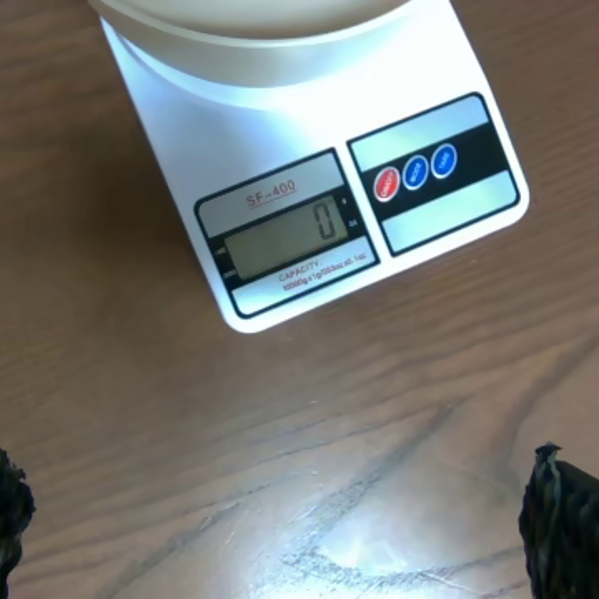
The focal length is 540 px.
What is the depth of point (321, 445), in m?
0.244
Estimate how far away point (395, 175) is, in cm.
23.9
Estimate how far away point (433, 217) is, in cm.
24.1
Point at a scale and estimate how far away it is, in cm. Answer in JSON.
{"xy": [343, 173], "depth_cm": 23.7}
